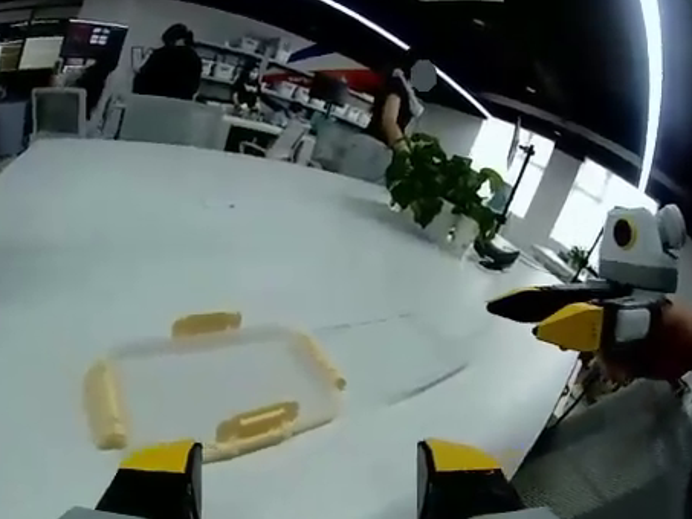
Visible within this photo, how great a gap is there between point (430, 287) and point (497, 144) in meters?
6.28

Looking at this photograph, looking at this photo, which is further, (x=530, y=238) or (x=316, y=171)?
(x=530, y=238)

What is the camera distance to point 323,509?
156 mm

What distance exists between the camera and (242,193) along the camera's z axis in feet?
2.21

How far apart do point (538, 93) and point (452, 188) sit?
17.118 ft

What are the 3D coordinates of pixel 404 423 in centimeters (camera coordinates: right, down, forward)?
(5.2, 14.1, 25.3)

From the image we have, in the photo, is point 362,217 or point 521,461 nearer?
point 521,461

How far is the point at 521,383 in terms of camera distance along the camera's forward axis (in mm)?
394

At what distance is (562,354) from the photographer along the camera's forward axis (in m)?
0.57

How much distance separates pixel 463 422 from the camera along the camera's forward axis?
280 millimetres

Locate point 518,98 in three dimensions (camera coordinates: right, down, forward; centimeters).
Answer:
(312.5, -297.6, 472.9)

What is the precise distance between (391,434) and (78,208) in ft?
1.68

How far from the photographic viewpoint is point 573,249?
3.79 meters

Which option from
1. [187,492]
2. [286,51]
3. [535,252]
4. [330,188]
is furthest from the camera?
[286,51]

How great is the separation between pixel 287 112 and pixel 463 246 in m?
5.26

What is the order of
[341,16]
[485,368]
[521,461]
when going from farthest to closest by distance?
1. [341,16]
2. [485,368]
3. [521,461]

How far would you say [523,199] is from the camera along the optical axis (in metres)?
5.48

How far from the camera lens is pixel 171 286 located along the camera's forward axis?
300 millimetres

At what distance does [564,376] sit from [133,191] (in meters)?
0.86

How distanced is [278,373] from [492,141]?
669.5 cm

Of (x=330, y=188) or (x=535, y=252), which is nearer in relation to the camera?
(x=330, y=188)

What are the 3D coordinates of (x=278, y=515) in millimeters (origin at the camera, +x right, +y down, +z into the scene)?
(-37, 148, 143)

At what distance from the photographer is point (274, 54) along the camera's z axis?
203.02 inches
